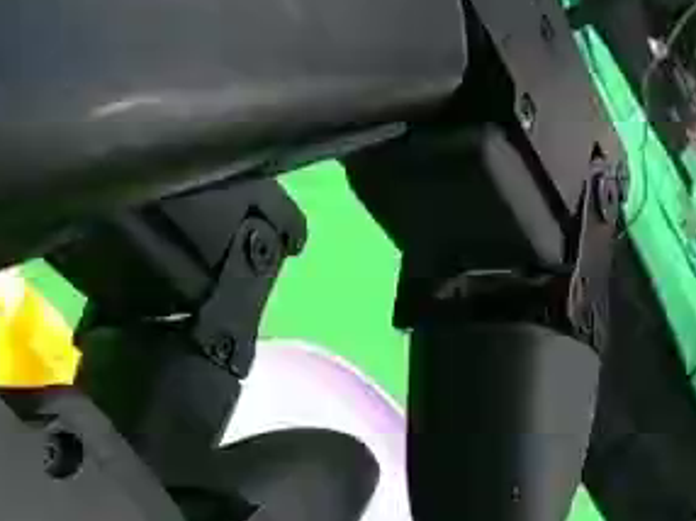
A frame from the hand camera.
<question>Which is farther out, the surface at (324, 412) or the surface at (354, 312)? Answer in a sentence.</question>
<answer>Between the surface at (354, 312) and the surface at (324, 412), the one that lies farther from the camera is the surface at (354, 312).</answer>
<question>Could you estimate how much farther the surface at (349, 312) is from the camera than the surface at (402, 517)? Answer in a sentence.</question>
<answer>From the viewpoint, the surface at (349, 312) is farther than the surface at (402, 517) by approximately 2.6 in.</answer>
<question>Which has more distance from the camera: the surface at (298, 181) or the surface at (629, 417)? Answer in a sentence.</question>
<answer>Measured from the camera, the farther of the surface at (629, 417) and the surface at (298, 181) is the surface at (629, 417).</answer>
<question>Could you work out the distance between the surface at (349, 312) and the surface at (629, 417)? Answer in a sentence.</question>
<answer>The direct distance between the surface at (349, 312) and the surface at (629, 417) works out to 27.1 in.</answer>
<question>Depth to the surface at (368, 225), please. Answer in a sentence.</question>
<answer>In camera coordinates, the surface at (368, 225) has a depth of 23.3 in.</answer>
